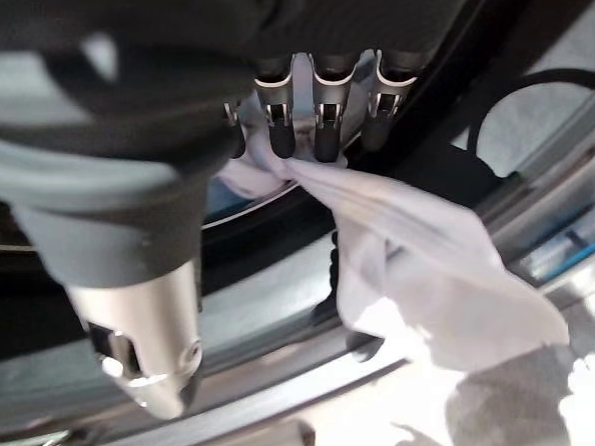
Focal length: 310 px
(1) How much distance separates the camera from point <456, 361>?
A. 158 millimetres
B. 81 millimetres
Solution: A.
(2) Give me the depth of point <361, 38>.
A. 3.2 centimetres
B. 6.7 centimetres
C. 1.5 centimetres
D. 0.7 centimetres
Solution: B.
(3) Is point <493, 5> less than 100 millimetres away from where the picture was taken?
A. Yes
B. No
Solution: B.
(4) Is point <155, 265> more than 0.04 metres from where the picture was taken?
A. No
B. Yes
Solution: B.
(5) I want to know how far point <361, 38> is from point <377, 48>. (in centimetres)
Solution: 0.6 centimetres.
